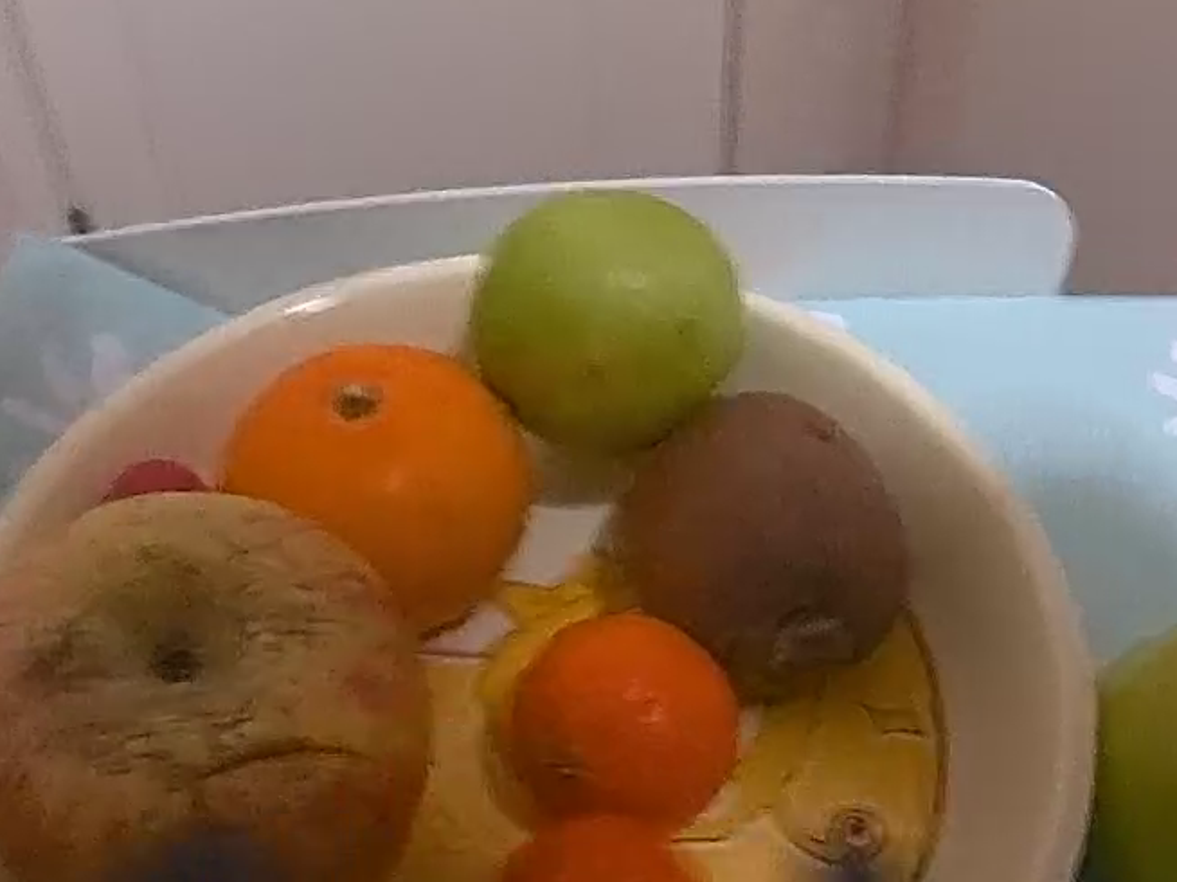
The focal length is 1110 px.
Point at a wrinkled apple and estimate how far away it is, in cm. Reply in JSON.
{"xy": [195, 701], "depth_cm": 13.2}
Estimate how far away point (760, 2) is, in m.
1.023
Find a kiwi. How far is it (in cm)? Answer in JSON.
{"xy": [760, 540], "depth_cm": 17.7}
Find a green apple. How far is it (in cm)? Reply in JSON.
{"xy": [610, 317], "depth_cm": 19.1}
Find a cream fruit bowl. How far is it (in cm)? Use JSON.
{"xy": [1005, 540], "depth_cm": 18.4}
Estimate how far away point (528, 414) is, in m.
0.204
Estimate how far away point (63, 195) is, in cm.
114.9
